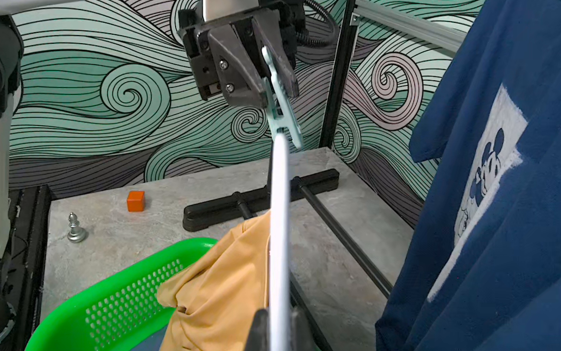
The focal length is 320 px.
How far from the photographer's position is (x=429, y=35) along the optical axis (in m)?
0.608

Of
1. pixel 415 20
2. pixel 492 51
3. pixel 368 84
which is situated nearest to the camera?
pixel 492 51

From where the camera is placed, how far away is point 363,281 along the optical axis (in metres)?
0.630

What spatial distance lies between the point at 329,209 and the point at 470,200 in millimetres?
416

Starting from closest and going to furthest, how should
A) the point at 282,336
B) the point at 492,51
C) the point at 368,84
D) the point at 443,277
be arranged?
the point at 282,336 < the point at 443,277 < the point at 492,51 < the point at 368,84

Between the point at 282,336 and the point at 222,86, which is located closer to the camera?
the point at 282,336

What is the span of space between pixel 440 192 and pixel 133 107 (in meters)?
0.610

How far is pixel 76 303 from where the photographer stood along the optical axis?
0.415m

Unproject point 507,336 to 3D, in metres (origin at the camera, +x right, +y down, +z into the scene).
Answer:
(0.088, 0.057, 0.132)

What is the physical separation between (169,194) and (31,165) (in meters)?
0.283

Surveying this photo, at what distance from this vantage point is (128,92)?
66.4cm

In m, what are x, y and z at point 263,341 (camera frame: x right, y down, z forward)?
(-0.004, 0.038, 0.084)

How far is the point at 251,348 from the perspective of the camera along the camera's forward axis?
82 millimetres

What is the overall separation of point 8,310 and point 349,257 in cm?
56.2

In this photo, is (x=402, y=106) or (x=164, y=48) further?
(x=402, y=106)

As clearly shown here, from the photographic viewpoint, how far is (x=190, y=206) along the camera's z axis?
0.649 metres

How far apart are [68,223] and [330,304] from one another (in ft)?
1.696

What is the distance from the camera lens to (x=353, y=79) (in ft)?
2.840

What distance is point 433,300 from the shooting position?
33.9cm

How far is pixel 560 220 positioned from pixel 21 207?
80.6 cm

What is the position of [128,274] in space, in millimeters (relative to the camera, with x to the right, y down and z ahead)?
(-210, 126, 455)

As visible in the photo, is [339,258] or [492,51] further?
[339,258]

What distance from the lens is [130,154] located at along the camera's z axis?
739 millimetres
